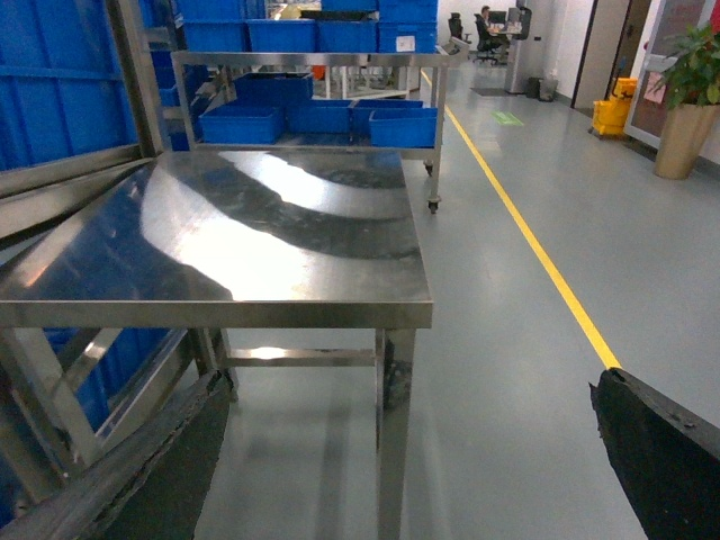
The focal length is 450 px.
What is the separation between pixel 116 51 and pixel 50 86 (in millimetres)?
172

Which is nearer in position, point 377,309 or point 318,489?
point 377,309

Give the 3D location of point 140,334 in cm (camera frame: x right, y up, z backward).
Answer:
(-59.1, -14.1, -116.9)

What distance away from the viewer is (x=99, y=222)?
0.71 metres

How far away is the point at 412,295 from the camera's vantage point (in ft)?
1.70

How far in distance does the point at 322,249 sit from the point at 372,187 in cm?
26.7

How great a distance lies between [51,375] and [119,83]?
2.267 ft

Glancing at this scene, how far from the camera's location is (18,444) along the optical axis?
635 millimetres

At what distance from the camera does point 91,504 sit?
62 millimetres

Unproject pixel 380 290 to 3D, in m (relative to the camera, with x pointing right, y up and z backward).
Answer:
(0.015, -0.012, -0.530)

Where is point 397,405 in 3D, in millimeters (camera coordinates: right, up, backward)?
(40, -169, -608)

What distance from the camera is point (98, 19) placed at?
0.91 metres

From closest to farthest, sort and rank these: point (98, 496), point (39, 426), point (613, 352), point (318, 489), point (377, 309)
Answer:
point (98, 496) < point (377, 309) < point (39, 426) < point (318, 489) < point (613, 352)

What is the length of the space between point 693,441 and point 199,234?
0.67 m

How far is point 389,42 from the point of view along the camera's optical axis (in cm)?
245.7

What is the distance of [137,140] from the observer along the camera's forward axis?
105.4 centimetres

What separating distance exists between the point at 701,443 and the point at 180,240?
67.0cm

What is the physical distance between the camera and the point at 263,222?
704mm

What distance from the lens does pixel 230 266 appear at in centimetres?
58.4

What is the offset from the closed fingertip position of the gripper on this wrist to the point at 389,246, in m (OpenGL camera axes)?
(0.021, 0.069, -0.528)

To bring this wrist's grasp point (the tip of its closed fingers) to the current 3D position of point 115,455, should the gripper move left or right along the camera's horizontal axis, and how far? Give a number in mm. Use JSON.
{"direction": "left", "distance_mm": 49}

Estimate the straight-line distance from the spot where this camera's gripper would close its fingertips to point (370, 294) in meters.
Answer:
0.42

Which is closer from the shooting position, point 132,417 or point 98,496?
point 98,496

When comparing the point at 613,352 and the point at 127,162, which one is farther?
the point at 613,352

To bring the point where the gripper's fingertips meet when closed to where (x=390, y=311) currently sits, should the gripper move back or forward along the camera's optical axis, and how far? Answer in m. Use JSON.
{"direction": "forward", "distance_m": 0.413}

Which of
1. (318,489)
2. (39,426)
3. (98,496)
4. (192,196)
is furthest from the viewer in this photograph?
(318,489)

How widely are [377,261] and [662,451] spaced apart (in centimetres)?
51.7
